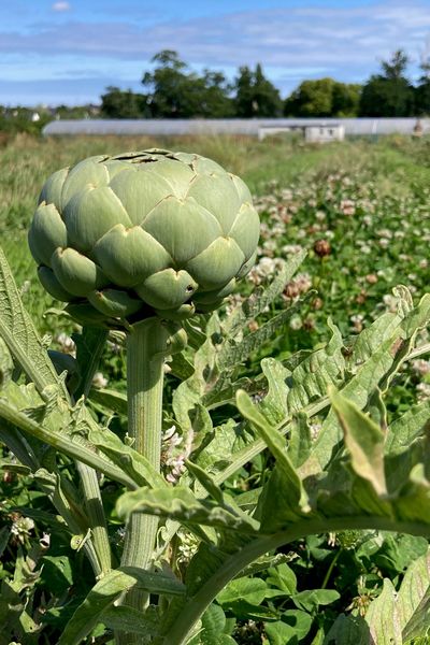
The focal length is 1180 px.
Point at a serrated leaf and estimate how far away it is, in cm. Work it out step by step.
Pixel: (184, 509)
Endpoints: (119, 498), (257, 522)
Span in the image = sqrt((257 - 119)^2 + (522 - 498)^2) = 140 px
Actual span ≈ 6.3 cm
Depth = focal length * actual span / span in the image = 1180 * 6.3 / 140 = 53.1 cm
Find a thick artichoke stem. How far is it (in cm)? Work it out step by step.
Pixel: (143, 434)
Endpoints: (133, 641), (149, 318)
Span in the image = sqrt((149 - 133)^2 + (641 - 318)^2) = 323 px
Actual span ≈ 18.9 cm
Depth = focal length * actual span / span in the image = 1180 * 18.9 / 323 = 69.0 cm
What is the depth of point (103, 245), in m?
0.626
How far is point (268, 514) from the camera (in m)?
0.567
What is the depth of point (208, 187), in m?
0.640
